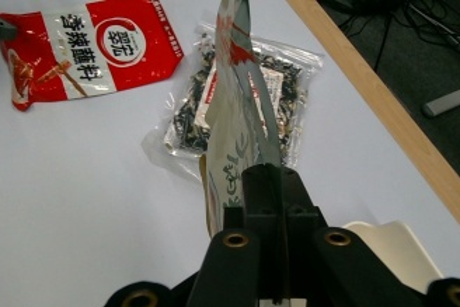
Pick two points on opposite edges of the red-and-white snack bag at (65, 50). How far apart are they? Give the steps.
True size ≈ 20.6 cm
Endpoints: (8, 62), (171, 29)
Size in the image = sqrt((171 - 8)^2 + (62 - 29)^2) = 166 px
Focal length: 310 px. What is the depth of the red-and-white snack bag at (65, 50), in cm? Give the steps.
Depth = focal length * true size / size in the image = 310 * 20.6 / 166 = 38.5 cm
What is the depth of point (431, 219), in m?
0.393
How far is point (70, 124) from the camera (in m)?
0.364
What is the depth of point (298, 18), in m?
0.502
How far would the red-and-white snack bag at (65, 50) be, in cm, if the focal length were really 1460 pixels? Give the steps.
Depth = focal length * true size / size in the image = 1460 * 20.6 / 166 = 181.2 cm
